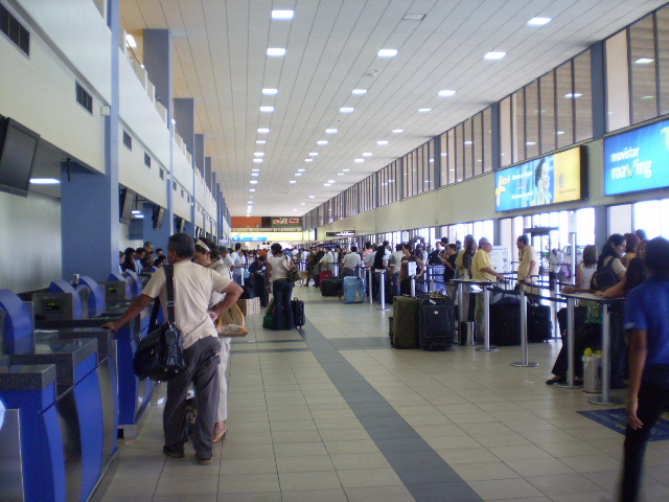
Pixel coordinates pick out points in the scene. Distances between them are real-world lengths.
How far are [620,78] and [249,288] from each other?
32.5 ft

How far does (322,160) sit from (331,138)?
6.02m

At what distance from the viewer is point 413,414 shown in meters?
5.91

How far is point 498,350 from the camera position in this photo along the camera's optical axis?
373 inches

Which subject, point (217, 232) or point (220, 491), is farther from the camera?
point (217, 232)

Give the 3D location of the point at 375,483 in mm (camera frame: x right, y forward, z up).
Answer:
(260, 4191, -1465)

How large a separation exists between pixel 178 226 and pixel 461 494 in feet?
52.3

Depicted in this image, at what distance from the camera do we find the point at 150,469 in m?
4.53

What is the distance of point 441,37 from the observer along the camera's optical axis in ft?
41.6

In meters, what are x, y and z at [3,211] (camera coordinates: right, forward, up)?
(-5.39, 10.84, 0.64)

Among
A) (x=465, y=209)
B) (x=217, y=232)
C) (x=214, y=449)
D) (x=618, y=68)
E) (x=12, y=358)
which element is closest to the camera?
(x=12, y=358)

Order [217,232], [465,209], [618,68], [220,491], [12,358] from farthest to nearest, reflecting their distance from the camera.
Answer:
[217,232] > [465,209] > [618,68] > [220,491] > [12,358]

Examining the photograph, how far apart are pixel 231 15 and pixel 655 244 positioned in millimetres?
9645

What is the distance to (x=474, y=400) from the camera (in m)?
6.46

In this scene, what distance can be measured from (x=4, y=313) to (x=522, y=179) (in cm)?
1501

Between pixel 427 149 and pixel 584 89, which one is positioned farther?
pixel 427 149

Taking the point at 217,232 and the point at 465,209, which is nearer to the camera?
the point at 465,209

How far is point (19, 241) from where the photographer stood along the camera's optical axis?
1163cm

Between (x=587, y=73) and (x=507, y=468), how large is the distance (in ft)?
38.3

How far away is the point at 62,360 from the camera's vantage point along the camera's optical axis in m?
3.21

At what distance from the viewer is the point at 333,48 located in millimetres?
13336

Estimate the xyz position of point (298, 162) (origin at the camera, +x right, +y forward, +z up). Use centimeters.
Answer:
(-168, 3097, 411)

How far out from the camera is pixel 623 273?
7.56 m
